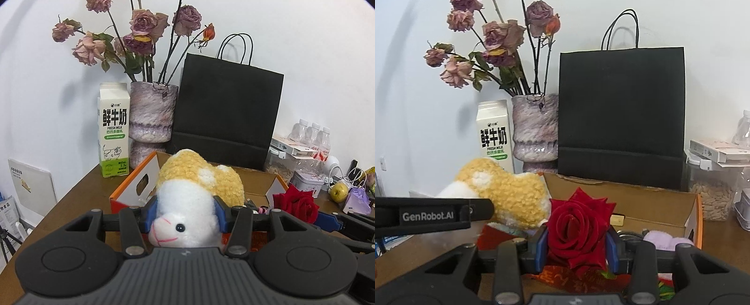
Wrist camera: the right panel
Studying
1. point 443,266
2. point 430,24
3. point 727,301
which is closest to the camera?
point 727,301

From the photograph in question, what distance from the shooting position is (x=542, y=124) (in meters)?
0.484

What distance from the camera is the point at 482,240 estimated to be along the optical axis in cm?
29.8

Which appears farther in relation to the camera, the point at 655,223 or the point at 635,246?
the point at 655,223

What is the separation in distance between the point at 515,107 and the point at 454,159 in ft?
1.494

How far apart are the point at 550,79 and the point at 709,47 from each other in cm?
40.2

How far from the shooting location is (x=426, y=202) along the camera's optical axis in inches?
4.83

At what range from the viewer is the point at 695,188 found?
377 mm

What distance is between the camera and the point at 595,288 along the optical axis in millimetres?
211

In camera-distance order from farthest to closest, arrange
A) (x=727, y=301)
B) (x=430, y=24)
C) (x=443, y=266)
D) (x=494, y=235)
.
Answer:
(x=430, y=24) → (x=494, y=235) → (x=443, y=266) → (x=727, y=301)

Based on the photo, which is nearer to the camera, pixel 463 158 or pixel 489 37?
pixel 489 37

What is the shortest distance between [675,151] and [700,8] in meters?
0.354

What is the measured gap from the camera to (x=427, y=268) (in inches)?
2.56

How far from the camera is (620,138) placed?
0.425 meters

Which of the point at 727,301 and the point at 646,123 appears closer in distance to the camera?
the point at 727,301

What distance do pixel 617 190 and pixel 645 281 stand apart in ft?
1.207

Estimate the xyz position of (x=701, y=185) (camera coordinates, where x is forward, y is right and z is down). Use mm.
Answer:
(372, 259, 56)

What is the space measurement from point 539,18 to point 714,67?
0.376 meters

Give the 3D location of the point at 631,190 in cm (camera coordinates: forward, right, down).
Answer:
(40.3, 12.6, 6.9)

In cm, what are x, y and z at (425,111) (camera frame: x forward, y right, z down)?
(84.8, -58.3, -18.5)

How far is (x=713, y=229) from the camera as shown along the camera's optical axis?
0.340 meters

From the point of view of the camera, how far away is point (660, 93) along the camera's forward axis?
0.370 meters

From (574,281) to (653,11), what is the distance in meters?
0.554
